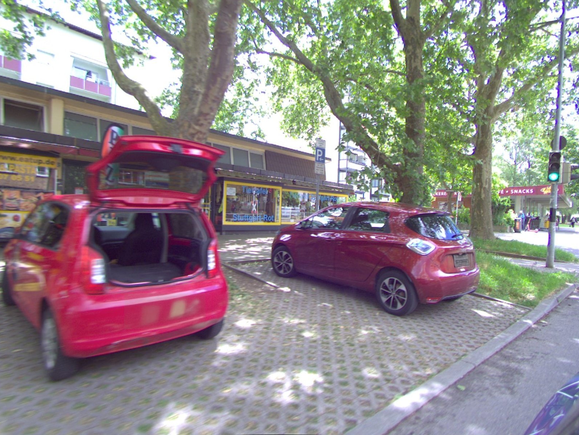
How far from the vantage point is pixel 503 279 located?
22.3 feet

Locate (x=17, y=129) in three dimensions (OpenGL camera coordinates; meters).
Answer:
(-6.49, 2.02, -8.38)

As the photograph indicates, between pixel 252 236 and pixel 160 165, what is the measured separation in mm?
10697

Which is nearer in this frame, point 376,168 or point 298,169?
point 376,168

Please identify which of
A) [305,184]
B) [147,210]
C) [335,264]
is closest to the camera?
[147,210]

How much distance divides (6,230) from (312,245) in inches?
174

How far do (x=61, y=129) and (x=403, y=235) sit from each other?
32.9 feet

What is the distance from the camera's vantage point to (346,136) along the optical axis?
8542 millimetres

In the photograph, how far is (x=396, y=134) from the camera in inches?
327

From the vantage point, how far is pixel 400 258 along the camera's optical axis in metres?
5.08

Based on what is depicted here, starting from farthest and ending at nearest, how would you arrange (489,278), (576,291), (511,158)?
(511,158) > (576,291) > (489,278)

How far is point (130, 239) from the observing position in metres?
4.00

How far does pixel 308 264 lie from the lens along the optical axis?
6.64 meters

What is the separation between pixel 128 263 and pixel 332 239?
130 inches

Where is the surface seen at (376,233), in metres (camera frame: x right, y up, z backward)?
(1.33, -0.24, -5.52)

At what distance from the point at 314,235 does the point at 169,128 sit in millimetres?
3169

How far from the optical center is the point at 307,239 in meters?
6.61

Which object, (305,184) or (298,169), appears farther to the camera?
(298,169)

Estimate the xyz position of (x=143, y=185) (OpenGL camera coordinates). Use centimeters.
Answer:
(-137, 29, -333)

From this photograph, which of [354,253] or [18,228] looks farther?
[354,253]

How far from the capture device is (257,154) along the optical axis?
16.6 meters

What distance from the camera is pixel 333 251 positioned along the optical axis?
239 inches

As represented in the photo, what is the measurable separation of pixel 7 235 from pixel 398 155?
7765 millimetres
